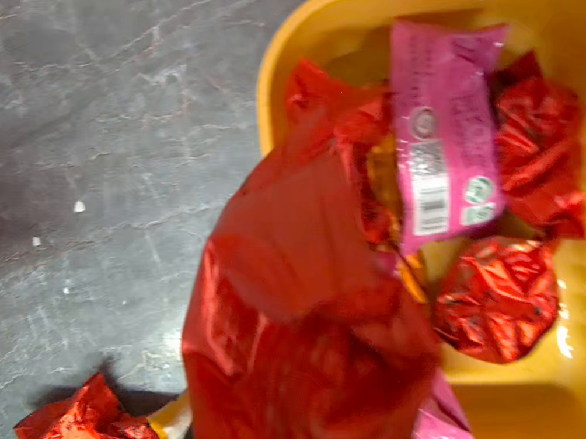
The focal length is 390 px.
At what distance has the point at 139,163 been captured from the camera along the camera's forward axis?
276 mm

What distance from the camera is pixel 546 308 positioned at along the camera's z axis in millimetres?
207

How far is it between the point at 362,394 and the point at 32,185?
32.0 cm

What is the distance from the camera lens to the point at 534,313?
20.8 centimetres

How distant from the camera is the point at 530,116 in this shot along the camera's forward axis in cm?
18.8

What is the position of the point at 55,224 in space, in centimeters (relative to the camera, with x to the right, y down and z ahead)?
(-18.6, 0.3, 29.5)

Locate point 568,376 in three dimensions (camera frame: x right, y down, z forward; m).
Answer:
(0.155, 0.081, 0.246)

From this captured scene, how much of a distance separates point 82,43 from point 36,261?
0.163 meters

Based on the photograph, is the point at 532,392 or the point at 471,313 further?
the point at 532,392

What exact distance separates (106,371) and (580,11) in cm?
36.0

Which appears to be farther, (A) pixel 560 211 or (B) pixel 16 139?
(B) pixel 16 139

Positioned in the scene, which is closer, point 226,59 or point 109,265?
point 226,59

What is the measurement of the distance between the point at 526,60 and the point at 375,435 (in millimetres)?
186

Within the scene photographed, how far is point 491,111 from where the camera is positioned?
0.660 ft

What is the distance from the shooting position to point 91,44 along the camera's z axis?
0.879ft

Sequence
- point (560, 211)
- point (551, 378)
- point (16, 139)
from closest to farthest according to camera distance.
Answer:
point (560, 211)
point (551, 378)
point (16, 139)

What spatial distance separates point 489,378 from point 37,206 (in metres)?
0.335

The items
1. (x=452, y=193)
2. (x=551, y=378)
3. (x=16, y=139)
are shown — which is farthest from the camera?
(x=16, y=139)

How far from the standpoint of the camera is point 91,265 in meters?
0.295

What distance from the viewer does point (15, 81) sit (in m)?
0.283

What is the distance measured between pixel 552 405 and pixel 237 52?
27.3cm

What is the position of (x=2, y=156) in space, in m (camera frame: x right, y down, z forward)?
(-0.234, -0.047, 0.294)

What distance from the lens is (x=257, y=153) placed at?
26.1 cm
